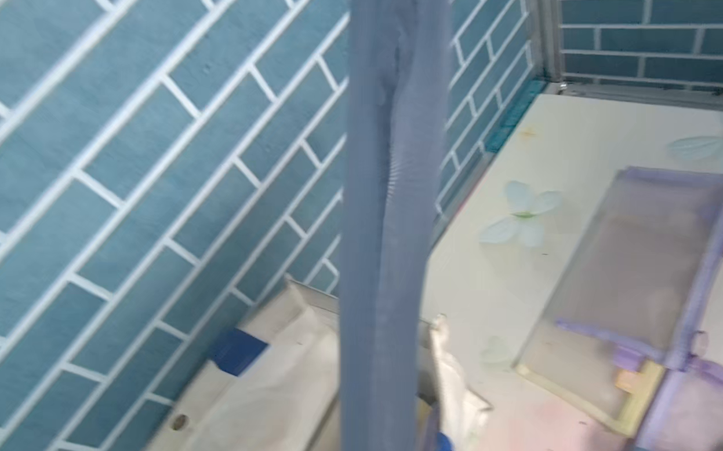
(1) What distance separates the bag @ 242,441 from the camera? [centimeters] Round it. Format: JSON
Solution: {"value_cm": 36}
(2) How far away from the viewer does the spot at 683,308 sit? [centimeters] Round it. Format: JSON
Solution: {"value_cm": 39}
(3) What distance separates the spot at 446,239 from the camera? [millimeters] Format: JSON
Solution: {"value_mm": 563}
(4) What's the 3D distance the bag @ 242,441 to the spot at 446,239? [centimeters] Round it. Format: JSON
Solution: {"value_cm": 36}
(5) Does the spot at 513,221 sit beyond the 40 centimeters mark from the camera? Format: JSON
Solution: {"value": true}
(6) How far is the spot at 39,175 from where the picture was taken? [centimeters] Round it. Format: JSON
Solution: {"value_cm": 28}
